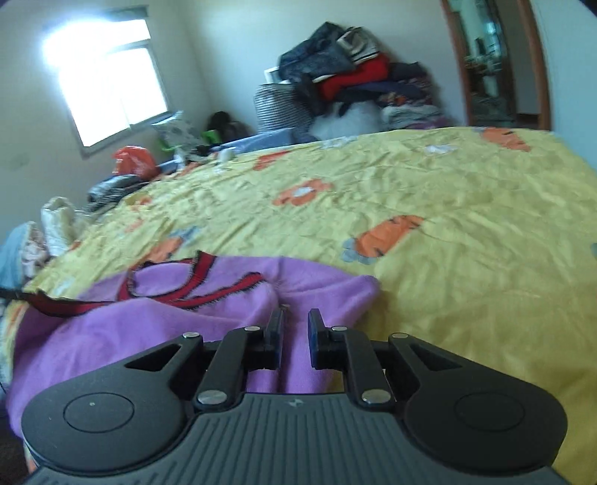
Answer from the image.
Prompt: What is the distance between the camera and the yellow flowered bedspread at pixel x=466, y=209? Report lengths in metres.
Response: Around 0.27 metres

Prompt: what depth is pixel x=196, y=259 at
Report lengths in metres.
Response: Around 0.34 metres

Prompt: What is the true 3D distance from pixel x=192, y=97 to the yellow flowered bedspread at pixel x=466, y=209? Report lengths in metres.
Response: Around 3.29 metres

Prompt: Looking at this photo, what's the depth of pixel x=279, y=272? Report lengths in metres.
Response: Around 0.27 metres

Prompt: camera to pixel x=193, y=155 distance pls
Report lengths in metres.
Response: Around 1.13 metres

